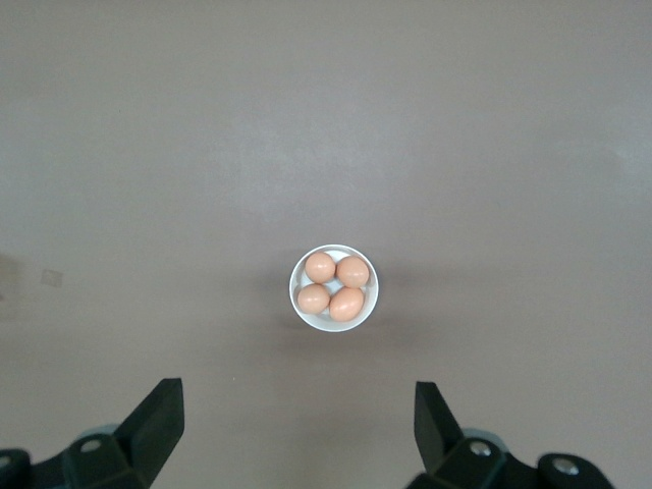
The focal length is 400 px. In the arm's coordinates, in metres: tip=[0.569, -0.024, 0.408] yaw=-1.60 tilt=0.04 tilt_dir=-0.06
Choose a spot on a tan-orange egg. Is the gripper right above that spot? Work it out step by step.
Tan-orange egg: pixel (320, 265)
Going straight down, the gripper lands at: (317, 271)
Gap right in the image: about 0.004 m
Gap up in the image: about 0.009 m
Image right, in the arm's axes = (cos(yaw), sin(yaw)) = (cos(-1.60), sin(-1.60)) = (-0.029, -1.000)
Image up, in the arm's axes = (-sin(yaw), cos(yaw)) = (1.000, -0.029)
Move = gap right * image right + gap up * image up = 0.004 * (-0.029, -1.000) + 0.009 * (1.000, -0.029) = (0.009, -0.004) m
New position = tip + move = (0.569, -0.024) + (0.009, -0.004) = (0.578, -0.028) m
Length of the move = sqrt(0.009^2 + (-0.004)^2) = 0.010 m
Lined up (within 0.02 m)? 0.010 < 0.02, so yes
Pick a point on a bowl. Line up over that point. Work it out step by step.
Bowl: pixel (320, 321)
Going straight down, the gripper lands at: (317, 271)
Gap right in the image: about 0.003 m
Gap up in the image: about -0.071 m
Image right, in the arm's axes = (cos(yaw), sin(yaw)) = (cos(-1.60), sin(-1.60)) = (-0.029, -1.000)
Image up, in the arm's axes = (-sin(yaw), cos(yaw)) = (1.000, -0.029)
Move = gap right * image right + gap up * image up = 0.003 * (-0.029, -1.000) + (-0.071) * (1.000, -0.029) = (-0.071, -0.001) m
New position = tip + move = (0.569, -0.024) + (-0.071, -0.001) = (0.498, -0.025) m
Length of the move = sqrt((-0.071)^2 + (-0.001)^2) = 0.071 m
Already lined up (within 0.02 m)? 0.071 >= 0.02, so no
